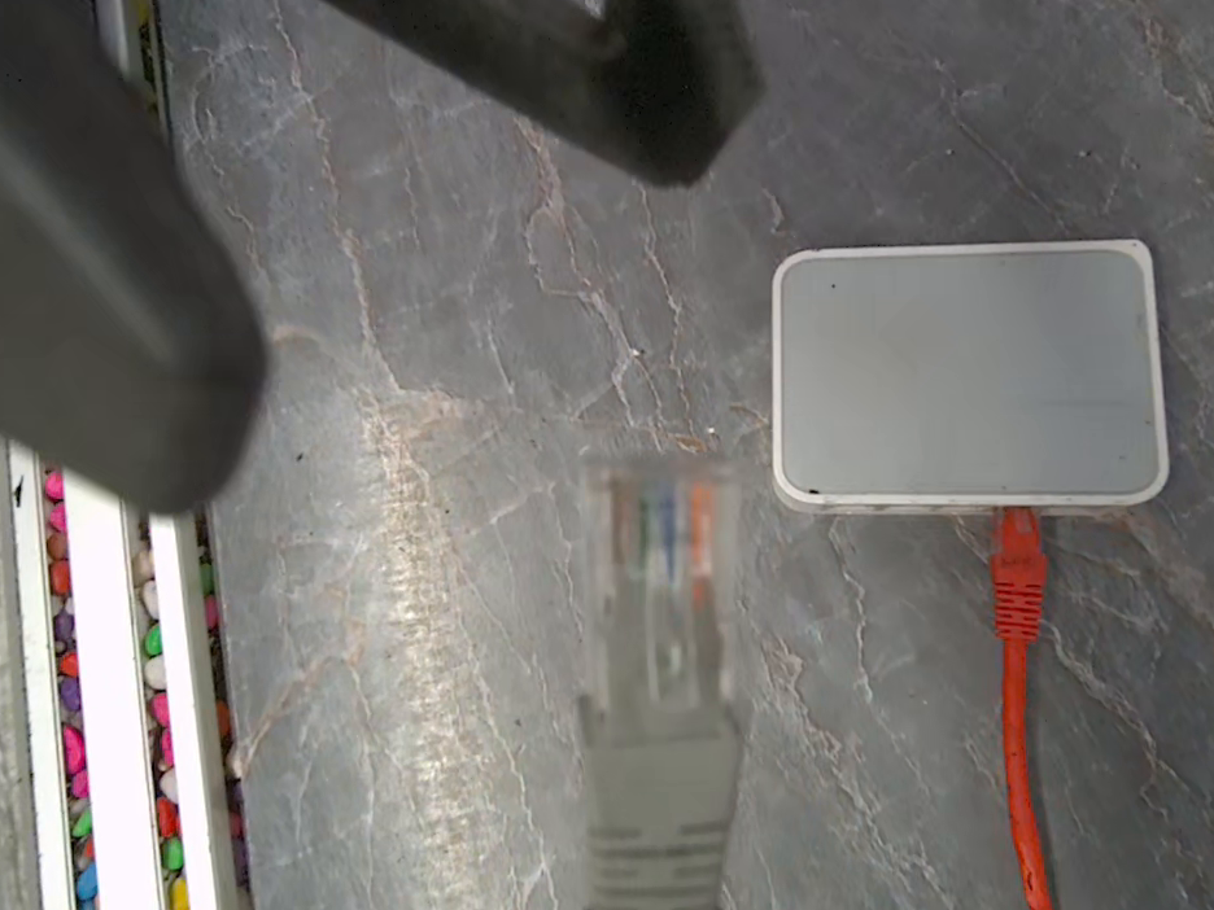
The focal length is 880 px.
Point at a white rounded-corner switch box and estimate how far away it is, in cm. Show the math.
Pixel: (968, 370)
Opposite edges: (773, 385), (1161, 373)
Size in the image = √((1161 − 773)² + (385 − 373)²) = 388 px
True size ≈ 10.3 cm
Depth = focal length × true size ÷ size in the image = 880 × 10.3 ÷ 388 = 23.4 cm
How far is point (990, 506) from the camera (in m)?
0.239
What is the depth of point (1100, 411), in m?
0.236
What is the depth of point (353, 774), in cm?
26.7
